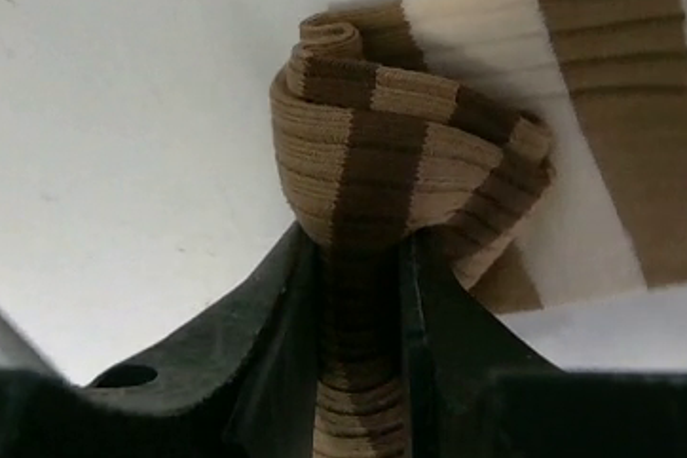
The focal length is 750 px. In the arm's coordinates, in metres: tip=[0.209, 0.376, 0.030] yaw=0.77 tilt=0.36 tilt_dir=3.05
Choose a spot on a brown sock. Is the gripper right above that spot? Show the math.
Brown sock: at (659, 105)
Where the gripper would land: (362, 231)
Error right in the image: about 0.052 m
Error up in the image: about 0.029 m
Image right, in the arm's axes = (cos(yaw), sin(yaw)) = (cos(0.77), sin(0.77)) = (0.718, 0.696)
Image up, in the arm's axes = (-sin(yaw), cos(yaw)) = (-0.696, 0.718)
Move = error right * image right + error up * image up = 0.052 * (0.718, 0.696) + 0.029 * (-0.696, 0.718) = (0.017, 0.057) m
Goal = tip + move = (0.209, 0.376) + (0.017, 0.057) = (0.226, 0.433) m
Length of the move = sqrt(0.017^2 + 0.057^2) = 0.059 m
Lined up (within 0.02 m)? 0.059 >= 0.02, so no
